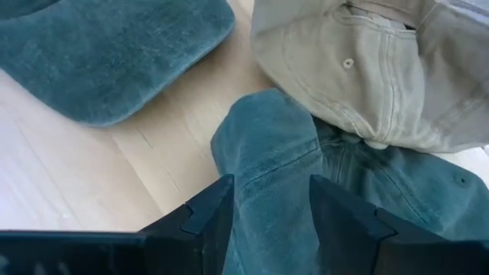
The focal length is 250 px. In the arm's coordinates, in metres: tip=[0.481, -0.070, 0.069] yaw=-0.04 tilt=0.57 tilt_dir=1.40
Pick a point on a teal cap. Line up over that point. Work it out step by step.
Teal cap: pixel (269, 160)
Going straight down, the gripper lands at: (264, 184)
Error right in the picture ≈ 0.003 m
Error up in the picture ≈ 0.012 m
Picture right, in the arm's axes = (cos(yaw), sin(yaw)) = (cos(-0.04), sin(-0.04)) = (0.999, -0.040)
Picture up, in the arm's axes = (-sin(yaw), cos(yaw)) = (0.040, 0.999)
Move = error right × picture right + error up × picture up = 0.003 × (0.999, -0.040) + 0.012 × (0.040, 0.999) = (0.003, 0.012) m
New position = tip + move = (0.481, -0.070) + (0.003, 0.012) = (0.484, -0.058) m
Distance to move = √(0.003² + 0.012²) = 0.012 m
Lined up before the move (within 0.02 m)? 0.012 < 0.02, so yes
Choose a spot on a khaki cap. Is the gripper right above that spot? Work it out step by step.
Khaki cap: pixel (367, 69)
Going straight down, the gripper lands at: (264, 184)
Error right in the picture ≈ 0.084 m
Error up in the picture ≈ 0.087 m
Picture right, in the arm's axes = (cos(yaw), sin(yaw)) = (cos(-0.04), sin(-0.04)) = (0.999, -0.040)
Picture up, in the arm's axes = (-sin(yaw), cos(yaw)) = (0.040, 0.999)
Move = error right × picture right + error up × picture up = 0.084 × (0.999, -0.040) + 0.087 × (0.040, 0.999) = (0.087, 0.084) m
New position = tip + move = (0.481, -0.070) + (0.087, 0.084) = (0.568, 0.014) m
Distance to move = √(0.087² + 0.084²) = 0.121 m
Lined up (within 0.02 m)? 0.121 ≥ 0.02, so no
